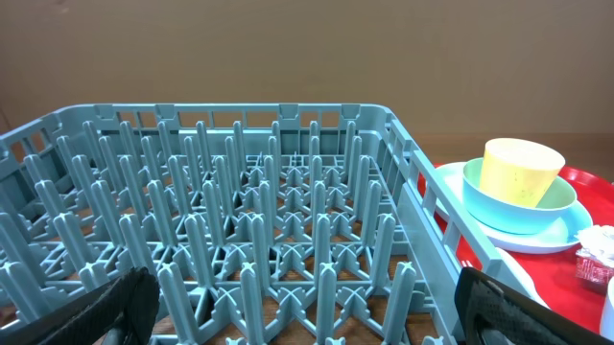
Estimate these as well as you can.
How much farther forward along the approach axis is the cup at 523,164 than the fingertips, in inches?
9.2in
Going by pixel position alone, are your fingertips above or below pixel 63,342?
Above
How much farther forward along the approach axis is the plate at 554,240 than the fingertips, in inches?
8.1in
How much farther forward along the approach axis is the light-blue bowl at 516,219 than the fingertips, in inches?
8.5in
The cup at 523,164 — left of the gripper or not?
No
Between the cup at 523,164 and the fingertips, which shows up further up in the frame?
The cup at 523,164
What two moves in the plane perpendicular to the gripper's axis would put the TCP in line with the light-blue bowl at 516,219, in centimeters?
Right 23.4cm, down 12.6cm
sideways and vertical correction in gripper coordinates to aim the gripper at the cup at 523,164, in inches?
Right 9.2in, down 2.6in
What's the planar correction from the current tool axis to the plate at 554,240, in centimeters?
Right 27.7cm, down 14.7cm
